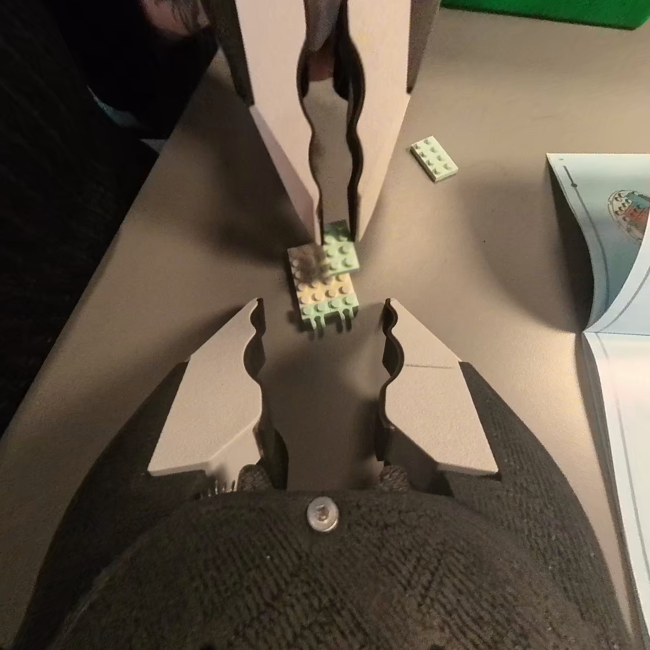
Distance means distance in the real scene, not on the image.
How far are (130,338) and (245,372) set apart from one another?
116mm

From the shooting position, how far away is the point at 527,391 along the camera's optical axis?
0.136m

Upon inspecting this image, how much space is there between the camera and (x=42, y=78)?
0.142m

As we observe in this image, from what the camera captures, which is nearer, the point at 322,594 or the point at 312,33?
the point at 322,594

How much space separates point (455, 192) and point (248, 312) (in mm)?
151

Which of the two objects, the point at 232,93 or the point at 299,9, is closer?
the point at 299,9

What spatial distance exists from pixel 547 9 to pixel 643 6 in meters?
0.059

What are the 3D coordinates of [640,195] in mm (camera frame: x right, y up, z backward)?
(177, 72, -153)

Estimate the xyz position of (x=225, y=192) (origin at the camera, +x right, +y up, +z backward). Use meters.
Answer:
(-0.068, 0.092, -0.189)

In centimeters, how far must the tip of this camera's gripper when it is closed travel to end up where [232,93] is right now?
19.8

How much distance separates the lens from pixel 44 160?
146 millimetres

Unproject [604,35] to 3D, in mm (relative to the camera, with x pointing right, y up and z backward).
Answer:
(210, 217, -204)

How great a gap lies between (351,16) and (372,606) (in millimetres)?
171

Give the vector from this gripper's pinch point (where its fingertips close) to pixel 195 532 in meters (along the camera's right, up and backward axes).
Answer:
(-0.022, -0.050, 0.105)

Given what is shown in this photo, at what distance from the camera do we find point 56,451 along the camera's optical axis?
0.144 metres

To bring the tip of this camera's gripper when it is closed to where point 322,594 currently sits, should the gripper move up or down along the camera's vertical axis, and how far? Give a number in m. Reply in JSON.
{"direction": "down", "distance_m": 0.054}

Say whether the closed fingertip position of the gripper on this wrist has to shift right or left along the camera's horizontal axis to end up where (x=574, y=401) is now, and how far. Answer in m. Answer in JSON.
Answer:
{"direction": "right", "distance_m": 0.121}

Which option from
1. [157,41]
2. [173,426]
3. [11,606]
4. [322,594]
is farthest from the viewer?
[157,41]

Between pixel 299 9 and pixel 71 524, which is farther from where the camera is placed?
pixel 299 9

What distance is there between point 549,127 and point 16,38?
30.3 centimetres

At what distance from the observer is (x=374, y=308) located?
15.5 centimetres

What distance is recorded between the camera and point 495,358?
0.465 feet

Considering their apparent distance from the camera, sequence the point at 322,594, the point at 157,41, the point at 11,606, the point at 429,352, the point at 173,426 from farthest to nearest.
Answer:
the point at 157,41, the point at 11,606, the point at 429,352, the point at 173,426, the point at 322,594

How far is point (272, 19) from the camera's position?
4.02 inches

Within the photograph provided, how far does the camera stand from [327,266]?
14.6 centimetres

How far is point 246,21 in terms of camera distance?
10.1 centimetres
